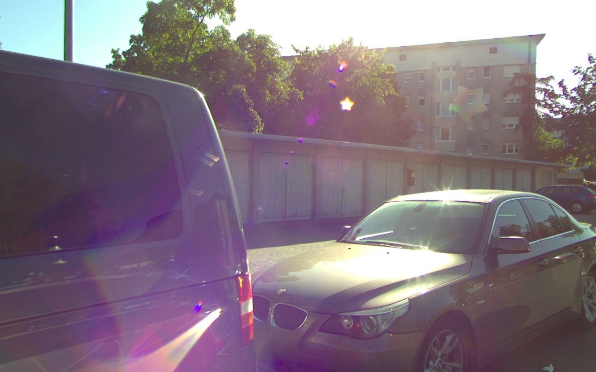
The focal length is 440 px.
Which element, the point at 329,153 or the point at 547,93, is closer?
the point at 329,153

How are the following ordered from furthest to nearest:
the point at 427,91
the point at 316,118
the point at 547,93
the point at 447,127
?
the point at 447,127 → the point at 427,91 → the point at 547,93 → the point at 316,118

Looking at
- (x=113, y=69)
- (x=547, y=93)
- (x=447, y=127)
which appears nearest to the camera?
(x=113, y=69)

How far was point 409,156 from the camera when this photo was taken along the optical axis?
19.7 meters

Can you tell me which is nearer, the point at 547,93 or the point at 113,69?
the point at 113,69

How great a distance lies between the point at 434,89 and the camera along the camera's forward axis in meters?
50.3

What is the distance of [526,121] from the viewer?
1642 inches

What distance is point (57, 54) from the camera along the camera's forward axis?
1451 mm

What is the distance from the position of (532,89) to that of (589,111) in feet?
33.3

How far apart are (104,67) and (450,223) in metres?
4.43

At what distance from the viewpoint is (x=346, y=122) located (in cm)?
2912

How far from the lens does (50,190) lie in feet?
4.38

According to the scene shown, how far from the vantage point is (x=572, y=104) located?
3561 cm

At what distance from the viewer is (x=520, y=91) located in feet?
156

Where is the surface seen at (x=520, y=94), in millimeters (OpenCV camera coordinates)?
(23333, -9254, 47594)

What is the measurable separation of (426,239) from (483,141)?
47.3 meters

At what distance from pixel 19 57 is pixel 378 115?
31585mm

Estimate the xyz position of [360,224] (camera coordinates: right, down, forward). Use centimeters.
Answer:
(67, 41, 486)

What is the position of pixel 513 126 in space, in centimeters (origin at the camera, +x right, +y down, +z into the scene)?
(2263, -605, 4764)

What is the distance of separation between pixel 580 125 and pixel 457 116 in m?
14.4

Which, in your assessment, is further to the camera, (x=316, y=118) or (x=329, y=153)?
(x=316, y=118)

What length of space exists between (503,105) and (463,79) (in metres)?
4.91

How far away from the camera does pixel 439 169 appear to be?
21.7 m
